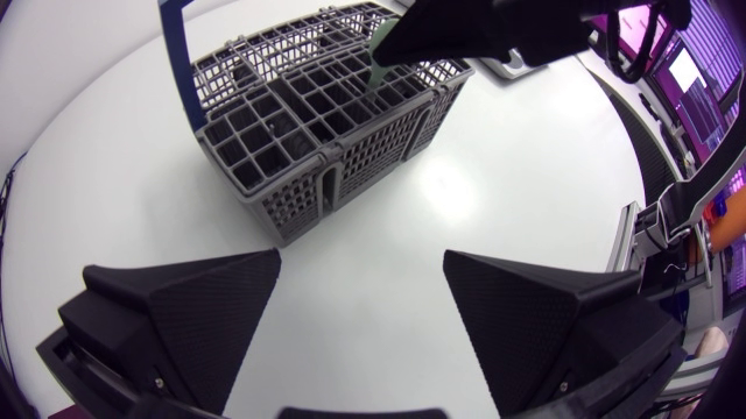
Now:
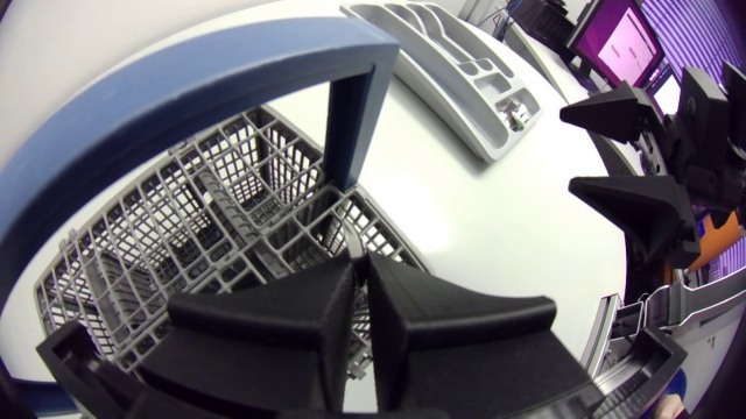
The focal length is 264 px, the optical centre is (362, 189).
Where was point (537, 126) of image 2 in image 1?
[551, 70]
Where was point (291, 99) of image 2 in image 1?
hidden
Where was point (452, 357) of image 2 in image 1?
on the gripper
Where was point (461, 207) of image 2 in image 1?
[490, 102]
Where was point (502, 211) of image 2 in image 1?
[523, 112]
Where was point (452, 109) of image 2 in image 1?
hidden
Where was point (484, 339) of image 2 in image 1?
on the gripper
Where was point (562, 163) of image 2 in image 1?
[574, 99]
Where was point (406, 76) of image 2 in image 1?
hidden
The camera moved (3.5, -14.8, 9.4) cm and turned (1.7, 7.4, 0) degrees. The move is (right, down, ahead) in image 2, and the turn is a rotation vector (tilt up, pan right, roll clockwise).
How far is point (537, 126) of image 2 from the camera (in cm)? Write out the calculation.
Match in image 1: (551, 70)
Lens distortion: too large to triangulate
Estimated depth ≈ 45.5 cm
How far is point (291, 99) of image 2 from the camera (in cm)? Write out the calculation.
Match in image 1: hidden, so can't triangulate
Estimated depth ≈ 31.6 cm
